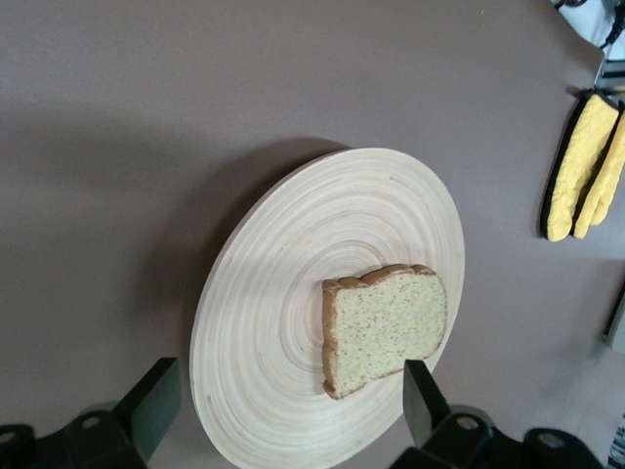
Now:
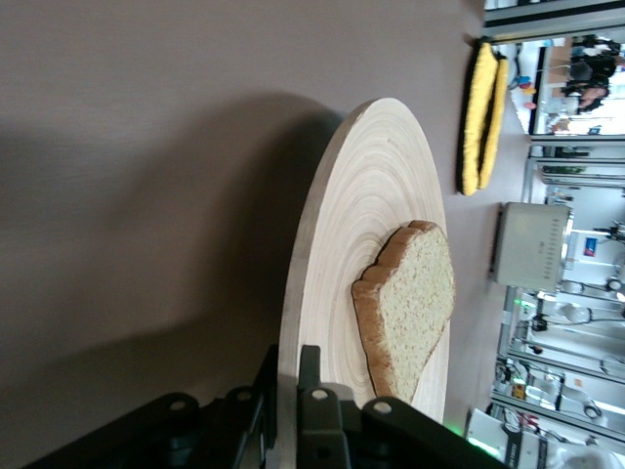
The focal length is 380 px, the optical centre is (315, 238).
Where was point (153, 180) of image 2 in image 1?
[237, 187]
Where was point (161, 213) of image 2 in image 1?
[239, 206]
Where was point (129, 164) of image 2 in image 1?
[225, 178]
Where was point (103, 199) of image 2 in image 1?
[209, 194]
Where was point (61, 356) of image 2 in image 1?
[175, 267]
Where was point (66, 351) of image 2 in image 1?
[178, 266]
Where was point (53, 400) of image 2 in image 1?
[168, 288]
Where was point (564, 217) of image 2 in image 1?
out of view
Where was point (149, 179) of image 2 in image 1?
[235, 186]
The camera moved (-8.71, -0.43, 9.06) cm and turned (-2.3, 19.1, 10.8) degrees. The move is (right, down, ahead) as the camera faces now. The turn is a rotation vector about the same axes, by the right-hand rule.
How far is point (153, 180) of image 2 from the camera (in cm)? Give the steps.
Match in image 1: (237, 187)
Lens distortion: small
Corrected for the turn = (237, 187) rotated by (2.3, -19.1, -10.8) degrees = (77, 194)
Shift in x = 77 - 153 = -76 px
Pixels from centre = 77 - 315 = -238 px
Depth = (focal length · move right - pixels from centre · move ahead) / shift = (380 · (-8.71) - (-238) · 9.06) / (-76) = (-3309.8 - (-2156.28)) / (-76) = -1153.52 / (-76) = 15.2 cm
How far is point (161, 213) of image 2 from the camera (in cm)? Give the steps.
Match in image 1: (239, 206)
Lens distortion: small
Corrected for the turn = (239, 206) rotated by (2.3, -19.1, -10.8) degrees = (85, 215)
Shift in x = 85 - 161 = -76 px
Pixels from centre = 85 - 315 = -230 px
Depth = (focal length · move right - pixels from centre · move ahead) / shift = (380 · (-8.71) - (-230) · 9.06) / (-76) = (-3309.8 - (-2083.8)) / (-76) = -1226 / (-76) = 16.1 cm
